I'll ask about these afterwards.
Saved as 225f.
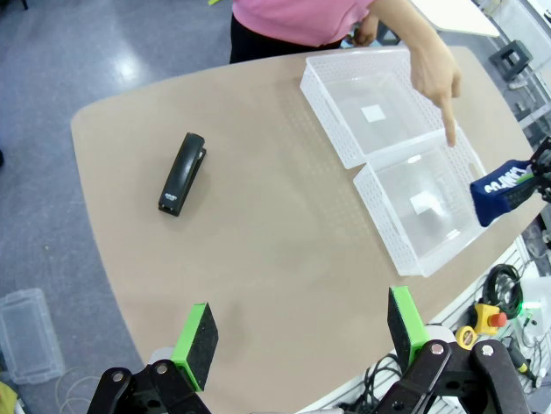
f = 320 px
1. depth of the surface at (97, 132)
18.4 inches
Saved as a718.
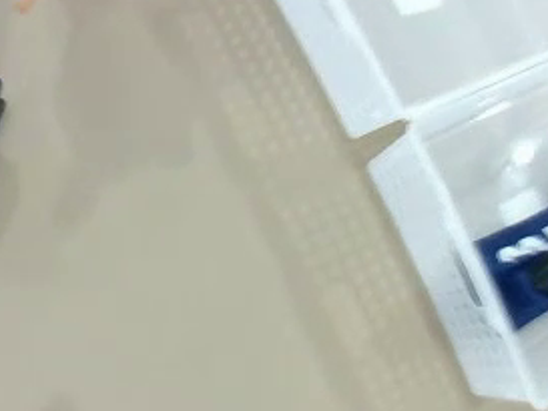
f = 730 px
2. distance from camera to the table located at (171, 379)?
17.3 inches
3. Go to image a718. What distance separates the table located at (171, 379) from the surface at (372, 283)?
6.5 inches
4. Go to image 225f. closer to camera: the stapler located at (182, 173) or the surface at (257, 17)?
The stapler located at (182, 173)
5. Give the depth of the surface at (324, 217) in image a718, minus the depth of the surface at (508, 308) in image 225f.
-7.7 inches
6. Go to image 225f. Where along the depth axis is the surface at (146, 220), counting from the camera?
17.6 inches
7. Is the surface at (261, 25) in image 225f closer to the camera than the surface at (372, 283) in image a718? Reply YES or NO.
NO
